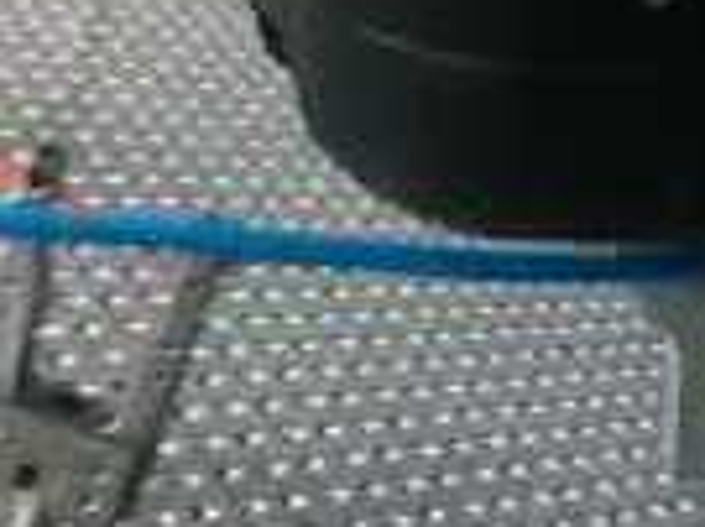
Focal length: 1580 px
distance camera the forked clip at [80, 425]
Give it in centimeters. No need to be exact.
28 centimeters
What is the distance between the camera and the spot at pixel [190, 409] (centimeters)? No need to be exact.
50 centimeters
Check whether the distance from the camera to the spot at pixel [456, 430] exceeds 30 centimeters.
yes
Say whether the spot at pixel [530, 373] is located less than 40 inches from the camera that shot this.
yes
